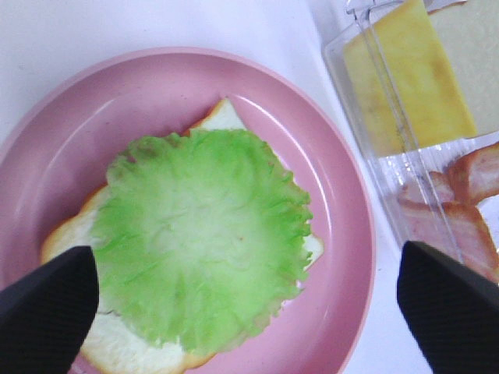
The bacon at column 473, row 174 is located 284 millimeters from the end effector's fingertips.
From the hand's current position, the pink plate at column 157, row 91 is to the left.
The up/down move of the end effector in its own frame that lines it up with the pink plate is 38 millimeters up.
